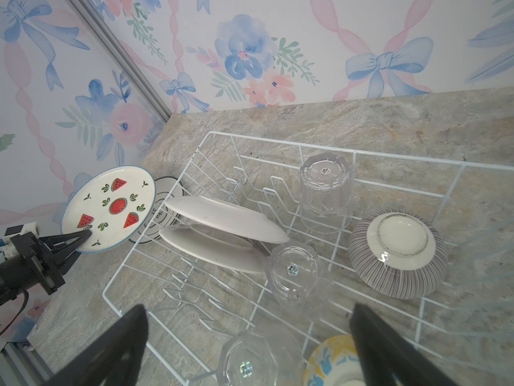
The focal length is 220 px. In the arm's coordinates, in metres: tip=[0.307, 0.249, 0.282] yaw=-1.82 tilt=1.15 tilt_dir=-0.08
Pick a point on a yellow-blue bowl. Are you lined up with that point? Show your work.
Yellow-blue bowl: at (328, 364)
Going straight down, the gripper lands at: (314, 349)
Gap right in the picture ≈ 0.016 m
Gap up in the picture ≈ -0.014 m
Picture right, in the arm's axes = (cos(yaw), sin(yaw)) = (cos(-1.82), sin(-1.82)) = (-0.247, -0.969)
Picture up, in the arm's axes = (-sin(yaw), cos(yaw)) = (0.969, -0.247)
Move = gap right × picture right + gap up × picture up = 0.016 × (-0.247, -0.969) + (-0.014) × (0.969, -0.247) = (-0.018, -0.012) m
Goal = tip + move = (0.307, 0.249) + (-0.018, -0.012) = (0.289, 0.237) m
Distance to move = √((-0.018)² + (-0.012)²) = 0.022 m
Lined up (within 0.02 m)? 0.022 ≥ 0.02, so no
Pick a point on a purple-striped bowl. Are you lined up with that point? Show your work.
Purple-striped bowl: at (398, 250)
Going straight down, the gripper lands at: (314, 349)
Gap right in the picture ≈ 0.116 m
Gap up in the picture ≈ 0.082 m
Picture right, in the arm's axes = (cos(yaw), sin(yaw)) = (cos(-1.82), sin(-1.82)) = (-0.247, -0.969)
Picture up, in the arm's axes = (-sin(yaw), cos(yaw)) = (0.969, -0.247)
Move = gap right × picture right + gap up × picture up = 0.116 × (-0.247, -0.969) + 0.082 × (0.969, -0.247) = (0.051, -0.133) m
Goal = tip + move = (0.307, 0.249) + (0.051, -0.133) = (0.358, 0.116) m
Distance to move = √(0.051² + (-0.133)²) = 0.142 m
Lined up (within 0.02 m)? 0.142 ≥ 0.02, so no
